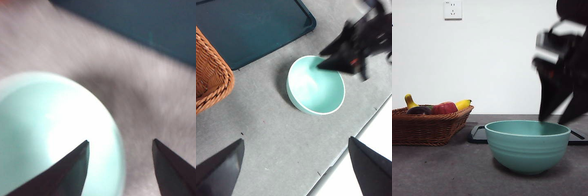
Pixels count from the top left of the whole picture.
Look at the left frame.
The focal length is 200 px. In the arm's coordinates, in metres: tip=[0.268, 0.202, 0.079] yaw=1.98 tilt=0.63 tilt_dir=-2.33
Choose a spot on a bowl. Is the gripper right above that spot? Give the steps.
Bowl: pixel (30, 134)
Where the gripper would land: (137, 144)
Gap right in the picture ≈ -0.091 m
Gap up in the picture ≈ 0.007 m
Picture right, in the arm's axes = (cos(yaw), sin(yaw)) = (cos(1.98), sin(1.98)) = (-0.398, 0.917)
Picture up, in the arm's axes = (-sin(yaw), cos(yaw)) = (-0.917, -0.398)
Move = gap right × picture right + gap up × picture up = -0.091 × (-0.398, 0.917) + 0.007 × (-0.917, -0.398) = (0.030, -0.086) m
New position = tip + move = (0.268, 0.202) + (0.030, -0.086) = (0.298, 0.116) m
Length of the move = √(0.030² + (-0.086)²) = 0.091 m
Lined up (within 0.02 m)? 0.091 ≥ 0.02, so no
